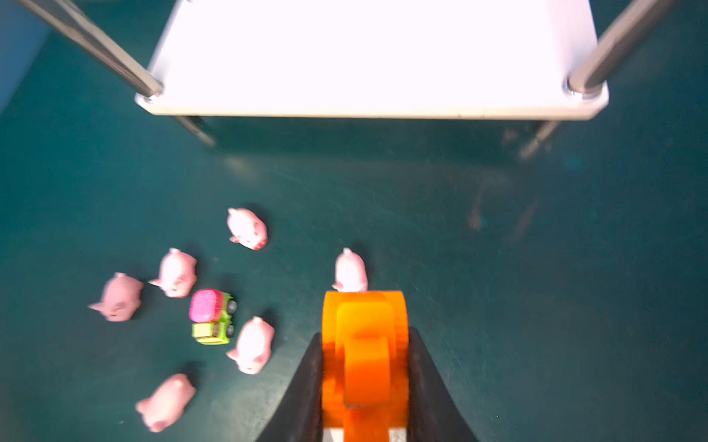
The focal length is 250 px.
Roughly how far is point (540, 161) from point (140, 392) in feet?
1.617

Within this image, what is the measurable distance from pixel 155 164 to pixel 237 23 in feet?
0.713

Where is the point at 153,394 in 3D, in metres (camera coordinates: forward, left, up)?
(0.264, 0.215, -0.191)

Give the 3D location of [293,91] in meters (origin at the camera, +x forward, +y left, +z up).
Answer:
(0.275, 0.068, 0.116)

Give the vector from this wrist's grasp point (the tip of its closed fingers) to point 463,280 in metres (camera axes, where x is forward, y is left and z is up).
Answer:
(0.156, -0.110, -0.022)

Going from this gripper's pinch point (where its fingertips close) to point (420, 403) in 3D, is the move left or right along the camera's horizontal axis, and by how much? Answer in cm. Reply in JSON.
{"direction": "right", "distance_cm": 1.8}

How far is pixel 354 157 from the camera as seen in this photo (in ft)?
1.021

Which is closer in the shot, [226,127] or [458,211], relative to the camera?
[458,211]

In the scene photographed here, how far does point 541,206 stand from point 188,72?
433mm

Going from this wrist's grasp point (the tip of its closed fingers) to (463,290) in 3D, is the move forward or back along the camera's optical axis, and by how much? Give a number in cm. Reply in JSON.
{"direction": "forward", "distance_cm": 15.3}

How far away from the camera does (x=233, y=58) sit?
0.304m

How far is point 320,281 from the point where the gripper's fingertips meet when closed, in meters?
0.184

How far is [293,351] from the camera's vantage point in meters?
0.255

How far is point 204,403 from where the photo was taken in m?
0.253

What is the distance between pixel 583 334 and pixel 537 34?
0.268 metres

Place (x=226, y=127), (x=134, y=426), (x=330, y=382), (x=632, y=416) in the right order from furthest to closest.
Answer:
1. (x=226, y=127)
2. (x=134, y=426)
3. (x=632, y=416)
4. (x=330, y=382)

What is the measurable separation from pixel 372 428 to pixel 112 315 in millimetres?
346

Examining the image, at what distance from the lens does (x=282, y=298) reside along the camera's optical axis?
27.3cm

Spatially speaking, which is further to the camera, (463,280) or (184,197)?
(184,197)

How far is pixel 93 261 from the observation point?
324 mm

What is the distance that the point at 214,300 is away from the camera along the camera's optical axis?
25.2cm

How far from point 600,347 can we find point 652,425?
0.056 m

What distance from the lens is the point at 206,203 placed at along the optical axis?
0.325 metres

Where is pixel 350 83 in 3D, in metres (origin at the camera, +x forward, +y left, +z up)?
(0.264, 0.005, 0.119)

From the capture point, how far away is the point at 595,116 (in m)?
0.278

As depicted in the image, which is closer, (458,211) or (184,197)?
(458,211)

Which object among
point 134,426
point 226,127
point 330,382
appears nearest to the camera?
point 330,382
